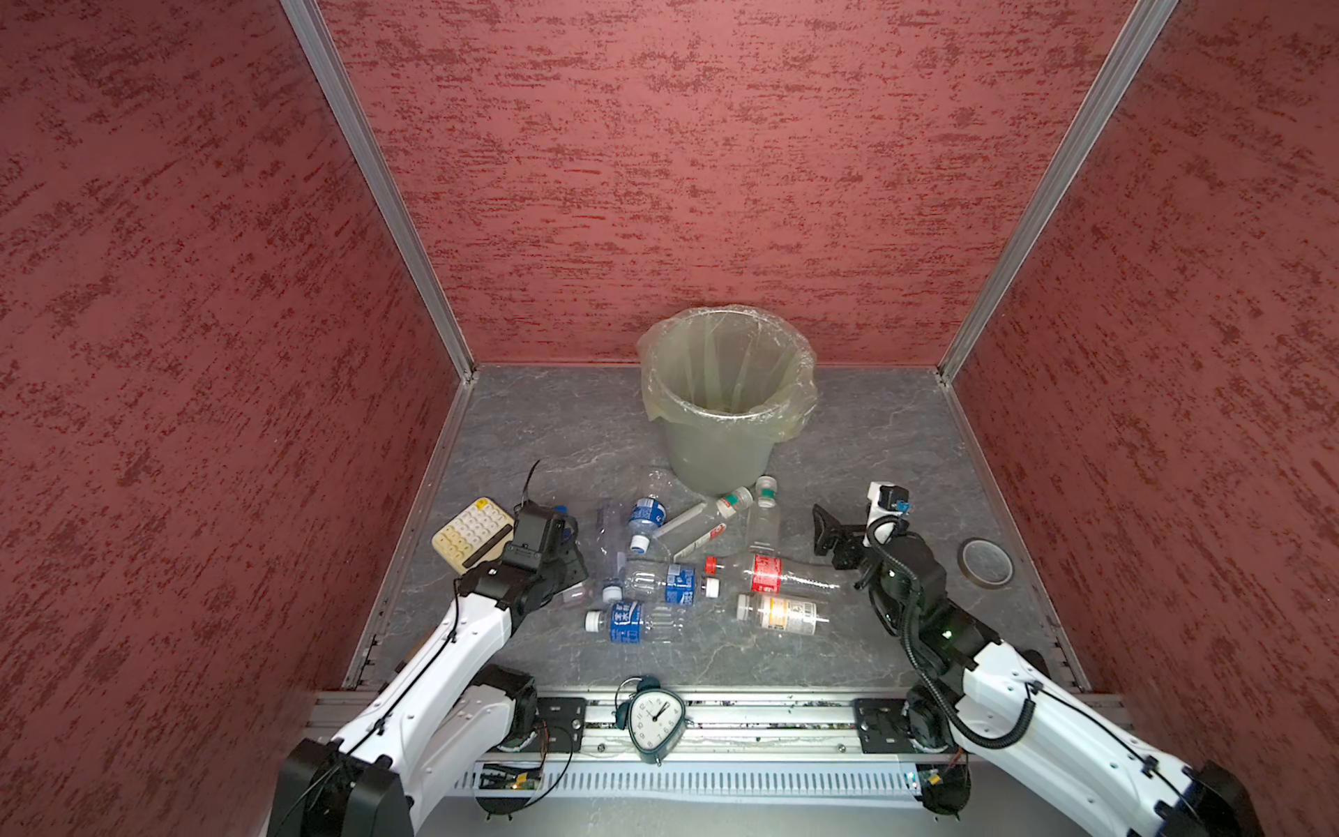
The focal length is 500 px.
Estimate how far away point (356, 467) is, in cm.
86.6
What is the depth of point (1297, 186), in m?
0.556
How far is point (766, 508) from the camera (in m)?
0.972
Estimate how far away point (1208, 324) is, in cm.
64.8
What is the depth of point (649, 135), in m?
0.842
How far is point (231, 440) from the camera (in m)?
0.631
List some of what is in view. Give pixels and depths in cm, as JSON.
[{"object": "green cap slim bottle", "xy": [699, 521], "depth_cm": 96.7}, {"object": "clear green bin liner", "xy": [754, 367], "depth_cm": 98.0}, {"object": "green heart alarm clock", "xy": [653, 715], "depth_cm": 73.2}, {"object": "tape roll", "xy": [984, 559], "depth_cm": 93.6}]
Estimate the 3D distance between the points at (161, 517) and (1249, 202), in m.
1.295
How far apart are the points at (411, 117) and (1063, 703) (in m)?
1.194
